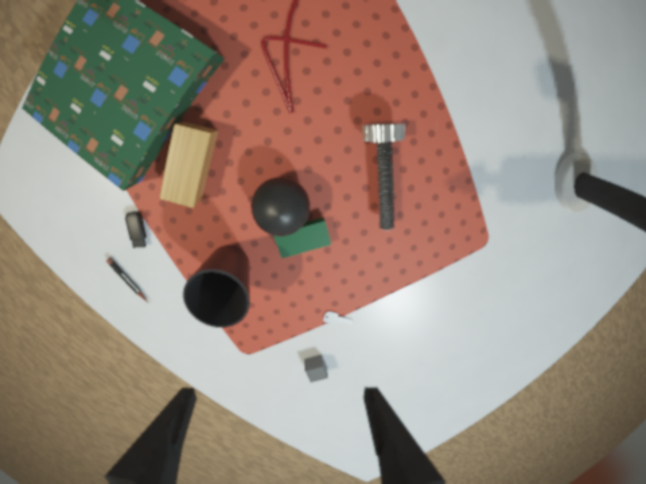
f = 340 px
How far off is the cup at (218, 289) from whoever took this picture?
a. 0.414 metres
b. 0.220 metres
a.
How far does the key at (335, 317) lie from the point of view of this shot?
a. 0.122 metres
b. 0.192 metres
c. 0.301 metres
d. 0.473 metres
d.
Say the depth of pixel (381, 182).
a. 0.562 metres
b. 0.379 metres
b.
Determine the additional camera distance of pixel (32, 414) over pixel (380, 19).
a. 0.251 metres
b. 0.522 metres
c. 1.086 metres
c.
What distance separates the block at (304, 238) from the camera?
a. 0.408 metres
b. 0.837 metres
a.
